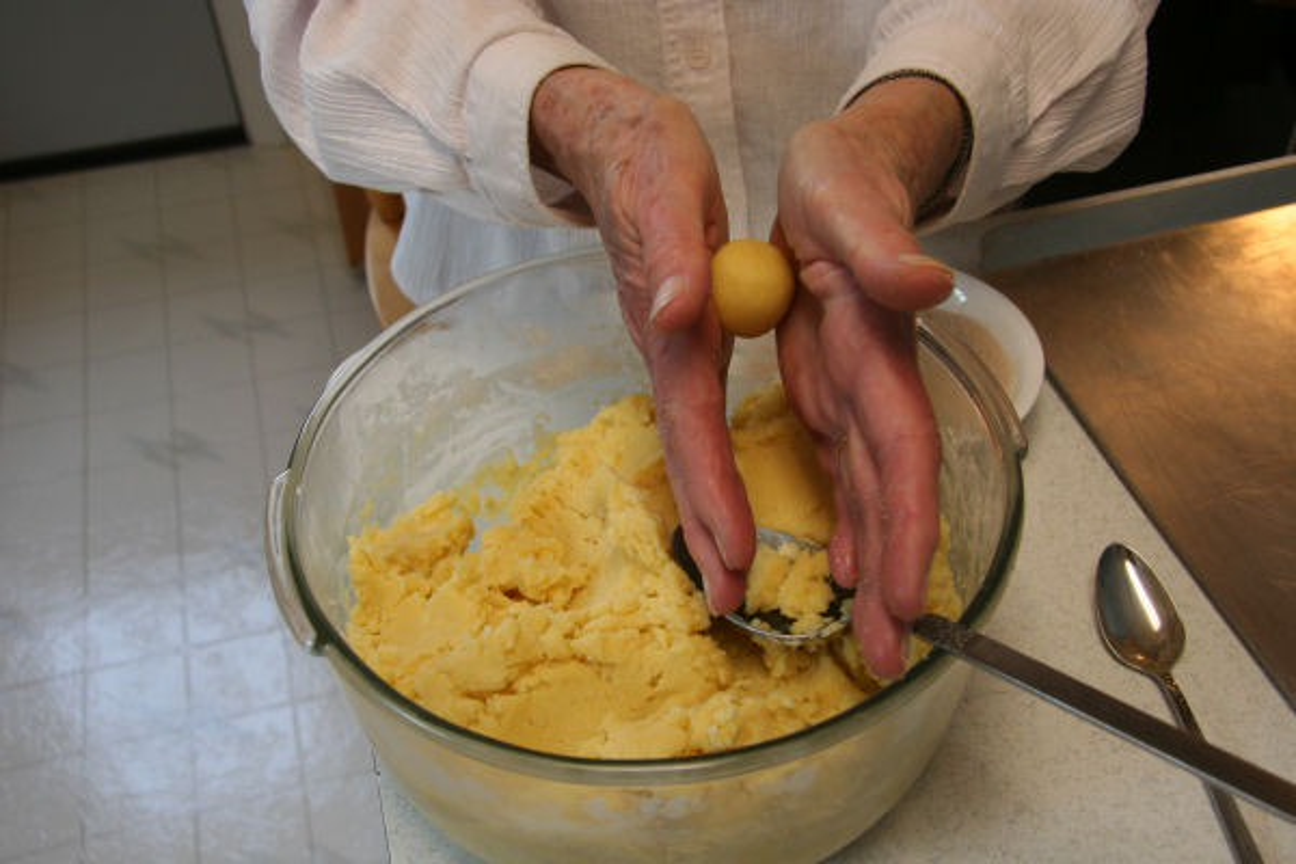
Judge whether the small dough ball in hand at 750,286 lies more than 1 m away from the camera.
A: No B: Yes
A
How far off is the clear glass bowl rim at 651,767 from the sheer sleeve cuff at 977,93?
A: 0.336 m B: 0.637 m
A
Please tell me whether the clear glass bowl rim or the spoon bowl at 776,616 is farther from the camera.
A: the spoon bowl B: the clear glass bowl rim
A
